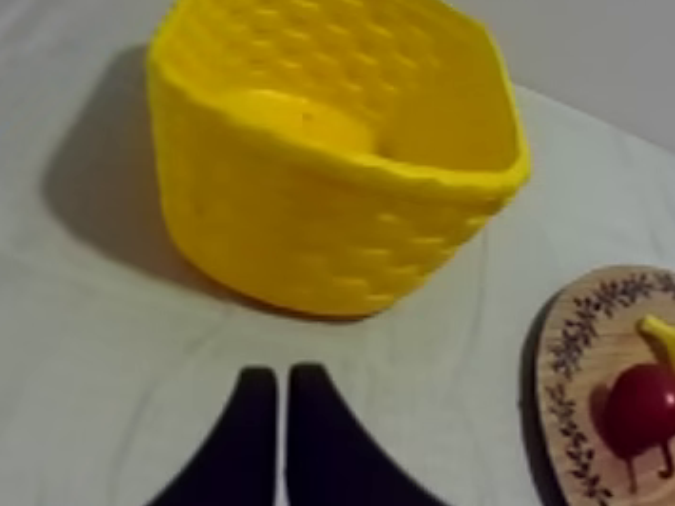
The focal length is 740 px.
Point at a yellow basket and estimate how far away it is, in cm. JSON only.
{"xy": [345, 155], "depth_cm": 31.2}
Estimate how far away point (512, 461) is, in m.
0.36
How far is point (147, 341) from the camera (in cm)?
34.8
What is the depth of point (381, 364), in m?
0.39
